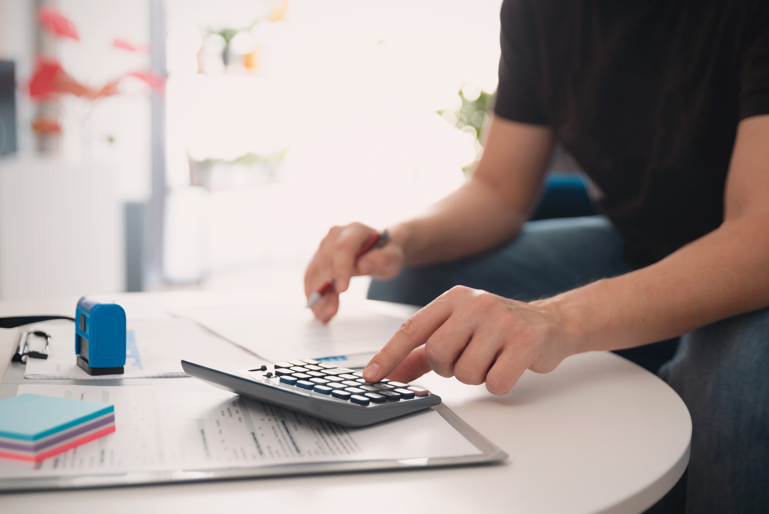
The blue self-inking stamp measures 39 mm across.
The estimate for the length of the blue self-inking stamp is 61 mm.
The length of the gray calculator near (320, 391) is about 178 mm.
